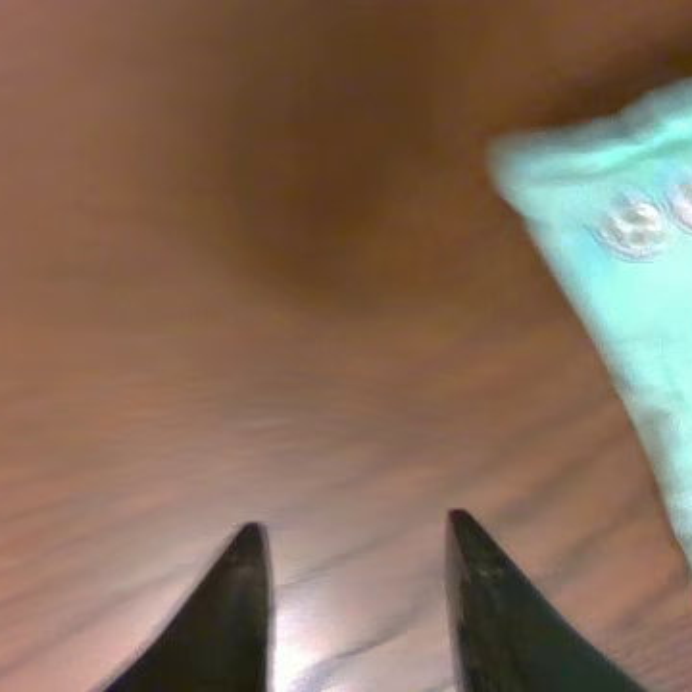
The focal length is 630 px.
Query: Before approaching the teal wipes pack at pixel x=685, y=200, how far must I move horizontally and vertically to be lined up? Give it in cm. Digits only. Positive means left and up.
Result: [-8.7, 3.9]
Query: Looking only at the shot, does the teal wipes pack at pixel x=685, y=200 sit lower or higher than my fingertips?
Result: higher
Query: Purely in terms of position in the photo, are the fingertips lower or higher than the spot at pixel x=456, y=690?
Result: higher
